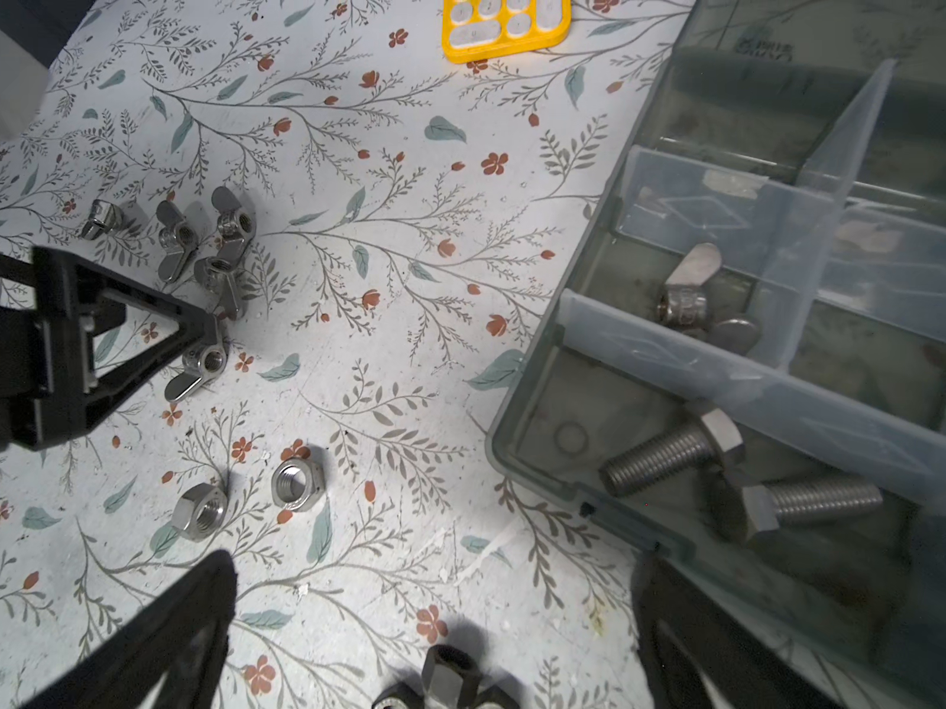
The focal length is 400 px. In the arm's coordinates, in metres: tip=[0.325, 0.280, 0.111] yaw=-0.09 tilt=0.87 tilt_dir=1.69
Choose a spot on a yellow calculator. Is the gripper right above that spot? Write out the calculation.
Yellow calculator: pixel (488, 28)
Going straight down, the gripper lands at: (482, 544)
Offset right in the image ≈ 0.023 m
Offset up in the image ≈ 0.297 m
Image right, in the arm's axes = (cos(yaw), sin(yaw)) = (cos(-0.09), sin(-0.09)) = (0.996, -0.090)
Image up, in the arm's axes = (-sin(yaw), cos(yaw)) = (0.090, 0.996)
Move = offset right × image right + offset up × image up = 0.023 × (0.996, -0.090) + 0.297 × (0.090, 0.996) = (0.050, 0.294) m
Goal = tip + move = (0.325, 0.280) + (0.050, 0.294) = (0.375, 0.574) m
Distance to move = √(0.050² + 0.294²) = 0.298 m
Lined up (within 0.02 m)? 0.298 ≥ 0.02, so no
